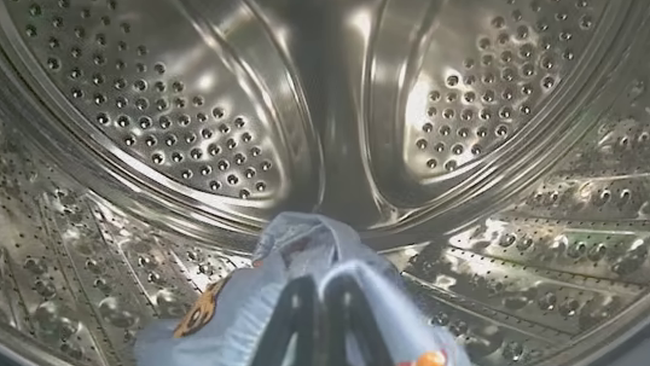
Input: Given point (334, 19) and point (437, 203), return the one closer to the camera.
Output: Point (334, 19).
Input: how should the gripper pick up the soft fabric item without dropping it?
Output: pinch a thick fold of it firmly and lift slowly so it doesn't slip or snag.
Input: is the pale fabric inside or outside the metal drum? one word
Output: inside
Input: In this picture, how far from the camera is the drum @ (108, 69)?
Output: It's about 0.465 m away.
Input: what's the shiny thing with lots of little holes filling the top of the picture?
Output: it's the back wall of a metal washer or dryer drum.
Input: Depth estimate for point (630, 73), please.
Output: About 0.450 m from the camera.
